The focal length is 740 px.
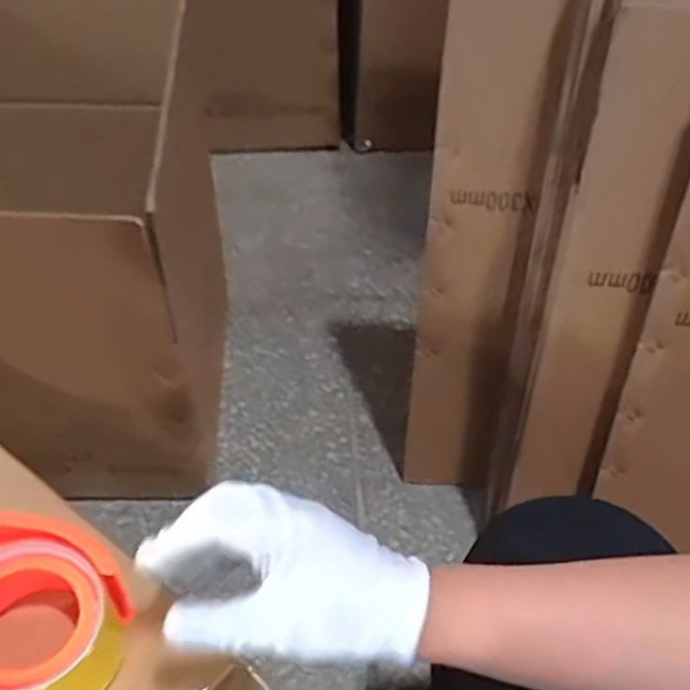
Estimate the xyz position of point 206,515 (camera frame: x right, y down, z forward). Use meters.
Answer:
(-0.069, 0.085, 0.358)

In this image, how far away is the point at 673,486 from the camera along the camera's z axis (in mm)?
790

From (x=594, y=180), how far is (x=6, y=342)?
569 mm

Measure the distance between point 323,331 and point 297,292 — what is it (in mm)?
91

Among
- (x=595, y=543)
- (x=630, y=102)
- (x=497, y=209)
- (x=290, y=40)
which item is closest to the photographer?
(x=595, y=543)

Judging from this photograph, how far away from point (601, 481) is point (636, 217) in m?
0.275

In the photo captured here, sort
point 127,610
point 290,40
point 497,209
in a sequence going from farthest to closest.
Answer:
1. point 290,40
2. point 497,209
3. point 127,610

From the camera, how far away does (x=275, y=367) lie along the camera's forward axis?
112.0 centimetres

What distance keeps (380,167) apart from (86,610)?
115.1 centimetres

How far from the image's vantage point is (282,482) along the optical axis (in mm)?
993

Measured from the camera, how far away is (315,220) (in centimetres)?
131.6

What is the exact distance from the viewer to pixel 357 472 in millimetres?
993

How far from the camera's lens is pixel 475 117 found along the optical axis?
791 mm

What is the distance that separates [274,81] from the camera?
138.4cm

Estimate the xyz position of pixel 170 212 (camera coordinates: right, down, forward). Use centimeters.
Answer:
(-23.4, -16.8, 105.2)

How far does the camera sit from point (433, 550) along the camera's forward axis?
0.924 metres

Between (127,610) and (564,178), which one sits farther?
(564,178)

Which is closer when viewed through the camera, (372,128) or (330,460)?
(330,460)

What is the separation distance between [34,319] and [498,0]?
1.669 feet

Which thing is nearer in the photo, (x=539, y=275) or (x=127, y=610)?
(x=127, y=610)

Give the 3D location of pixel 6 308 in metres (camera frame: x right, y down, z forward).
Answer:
(-0.308, -0.028, 0.693)

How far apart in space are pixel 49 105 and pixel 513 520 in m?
0.791

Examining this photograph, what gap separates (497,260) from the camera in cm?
83.3
